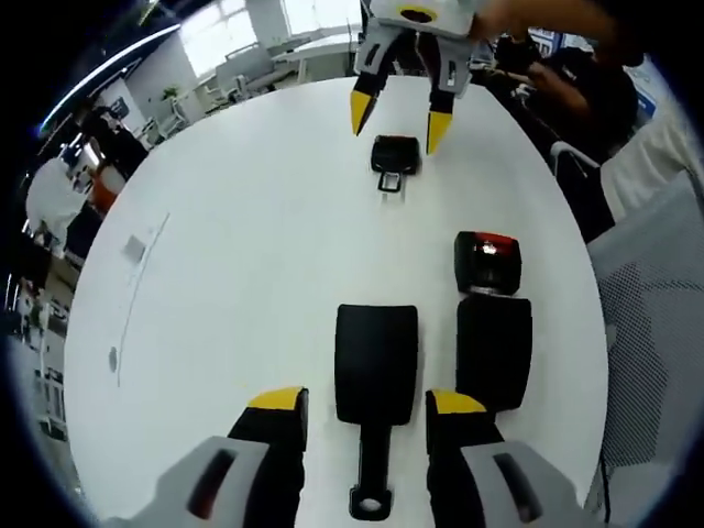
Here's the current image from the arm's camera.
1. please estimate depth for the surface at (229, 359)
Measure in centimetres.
Roughly 16.2 centimetres.
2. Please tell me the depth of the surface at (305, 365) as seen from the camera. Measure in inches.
Approximately 6.2 inches.
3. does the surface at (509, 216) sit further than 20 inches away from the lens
no
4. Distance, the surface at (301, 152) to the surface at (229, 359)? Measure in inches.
I'd say 10.1 inches.
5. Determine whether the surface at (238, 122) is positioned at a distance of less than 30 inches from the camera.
yes
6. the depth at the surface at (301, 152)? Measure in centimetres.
Maybe 26.4 centimetres.
